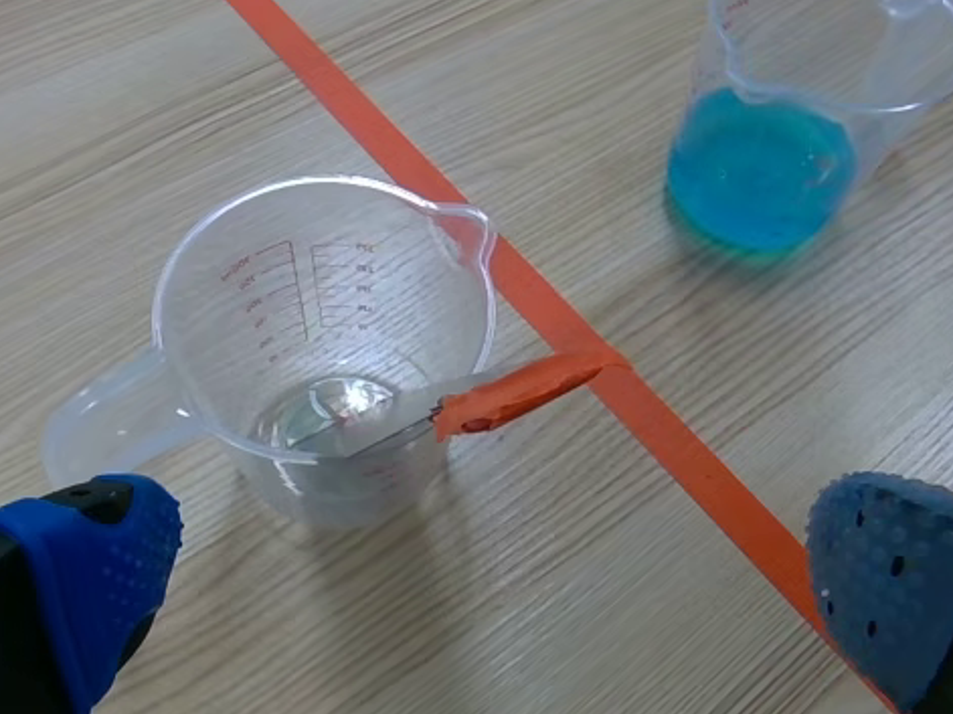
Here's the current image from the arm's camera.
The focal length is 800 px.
Prompt: If the camera turned toward the strip and badly overshot, from which edge of the view would the strip leave, left or right?
Response: Left.

Prompt: Suppose a haze effect is added that grows stronger toward the top of the picture; which of the blue liquid or the strip looks hazier?
Response: The blue liquid.

